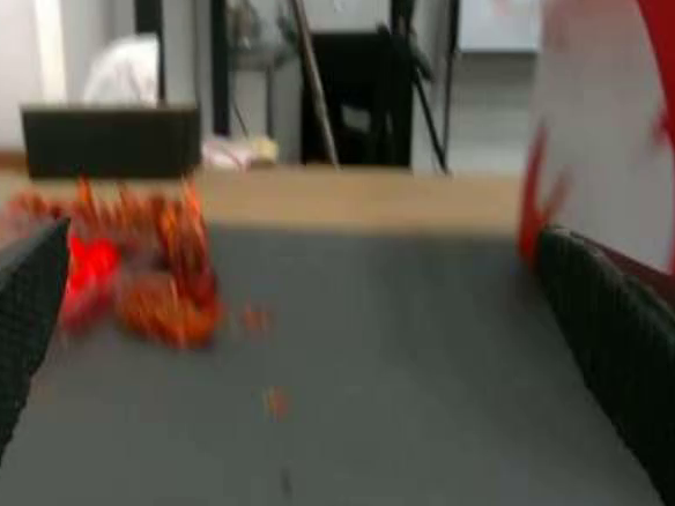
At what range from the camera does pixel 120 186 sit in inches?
28.23

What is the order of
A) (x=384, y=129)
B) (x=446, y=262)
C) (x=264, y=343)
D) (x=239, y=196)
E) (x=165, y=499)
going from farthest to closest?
(x=384, y=129) > (x=239, y=196) > (x=446, y=262) > (x=264, y=343) > (x=165, y=499)

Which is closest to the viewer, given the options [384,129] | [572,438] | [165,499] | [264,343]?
[165,499]

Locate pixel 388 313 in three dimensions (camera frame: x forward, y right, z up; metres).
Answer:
(0.426, 0.036, -0.033)

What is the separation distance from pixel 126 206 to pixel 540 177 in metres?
0.363

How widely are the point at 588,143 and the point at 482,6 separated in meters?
2.321

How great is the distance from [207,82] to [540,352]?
1.175 meters

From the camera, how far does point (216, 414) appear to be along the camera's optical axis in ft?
1.022

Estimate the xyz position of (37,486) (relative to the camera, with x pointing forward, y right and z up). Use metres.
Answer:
(0.256, -0.144, -0.085)

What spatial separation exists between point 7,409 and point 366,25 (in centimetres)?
280.1

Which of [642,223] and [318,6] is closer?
[642,223]

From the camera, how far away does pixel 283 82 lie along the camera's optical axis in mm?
2384

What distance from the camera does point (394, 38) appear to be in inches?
80.39

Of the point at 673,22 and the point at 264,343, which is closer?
the point at 673,22

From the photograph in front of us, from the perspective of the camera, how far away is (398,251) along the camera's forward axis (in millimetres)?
535

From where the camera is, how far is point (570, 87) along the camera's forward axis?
39.9cm

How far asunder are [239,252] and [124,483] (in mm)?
275

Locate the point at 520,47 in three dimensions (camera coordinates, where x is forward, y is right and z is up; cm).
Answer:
(257.1, 79.2, 68.0)

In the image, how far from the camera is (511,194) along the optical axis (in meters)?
0.707

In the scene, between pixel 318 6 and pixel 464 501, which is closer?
pixel 464 501

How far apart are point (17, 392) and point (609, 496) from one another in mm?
262

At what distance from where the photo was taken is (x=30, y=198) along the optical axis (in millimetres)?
516

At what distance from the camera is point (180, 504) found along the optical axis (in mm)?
254
